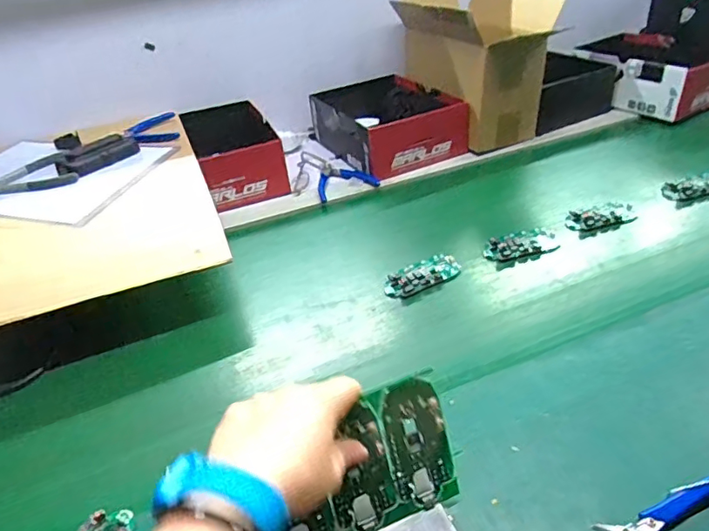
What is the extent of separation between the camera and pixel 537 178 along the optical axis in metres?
0.847

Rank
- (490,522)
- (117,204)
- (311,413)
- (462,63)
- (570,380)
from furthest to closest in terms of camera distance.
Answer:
(462,63) → (117,204) → (570,380) → (490,522) → (311,413)

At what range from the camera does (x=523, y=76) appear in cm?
80.1

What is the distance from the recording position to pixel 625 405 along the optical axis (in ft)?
1.532

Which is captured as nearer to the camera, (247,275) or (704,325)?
(704,325)

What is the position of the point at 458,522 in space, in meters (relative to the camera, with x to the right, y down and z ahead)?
(0.076, 0.189, 0.390)

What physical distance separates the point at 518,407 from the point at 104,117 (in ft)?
2.565

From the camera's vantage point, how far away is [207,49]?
86.6 cm

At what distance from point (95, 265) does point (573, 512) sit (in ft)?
1.673

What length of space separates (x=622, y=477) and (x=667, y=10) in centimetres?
86.4

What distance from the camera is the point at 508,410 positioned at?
462mm

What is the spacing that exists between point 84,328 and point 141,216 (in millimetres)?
141

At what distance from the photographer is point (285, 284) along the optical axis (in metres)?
0.649

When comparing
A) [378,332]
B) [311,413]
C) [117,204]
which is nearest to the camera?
[311,413]

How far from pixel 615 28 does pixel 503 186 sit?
1.568 feet

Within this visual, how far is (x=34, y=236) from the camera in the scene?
60.8 cm

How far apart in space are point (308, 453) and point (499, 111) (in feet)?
2.194

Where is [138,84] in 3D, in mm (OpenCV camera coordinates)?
(-350, -294, 865)

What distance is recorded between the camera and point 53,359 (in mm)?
576

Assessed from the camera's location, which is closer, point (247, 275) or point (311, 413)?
point (311, 413)

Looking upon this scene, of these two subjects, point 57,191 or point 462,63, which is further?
point 462,63

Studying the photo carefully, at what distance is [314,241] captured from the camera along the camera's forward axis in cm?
74.4

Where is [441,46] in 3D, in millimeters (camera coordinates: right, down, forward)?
(137, -347, 844)
